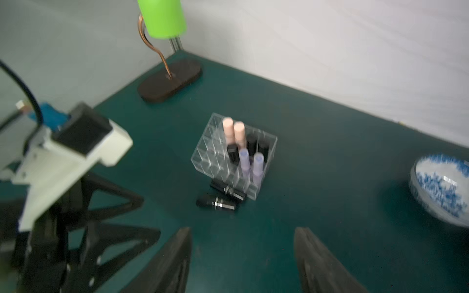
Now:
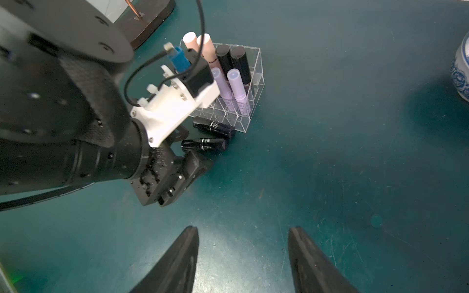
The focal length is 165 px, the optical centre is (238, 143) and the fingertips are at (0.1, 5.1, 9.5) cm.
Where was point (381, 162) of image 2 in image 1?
[364, 246]
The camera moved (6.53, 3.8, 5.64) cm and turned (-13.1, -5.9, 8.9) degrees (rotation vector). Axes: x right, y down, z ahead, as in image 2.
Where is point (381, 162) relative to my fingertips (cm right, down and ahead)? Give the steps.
Match in image 1: (364, 246)
Lens distortion: small, but non-square pixels can throw off triangulation
Estimated depth ≈ 22.3 cm
Right of the camera = (x − centre x) × depth ÷ focal length = (381 − 238) × 22.3 ÷ 165 = 19.3 cm
Down from the camera = (y − centre y) × depth ÷ focal length = (162 − 143) × 22.3 ÷ 165 = 2.6 cm
Offset = (right, down, depth) − fingertips = (19.3, 2.6, 22.3) − (0.1, 5.1, 9.5) = (19.2, -2.5, 12.8) cm
Would the fingertips close on that exact spot? no
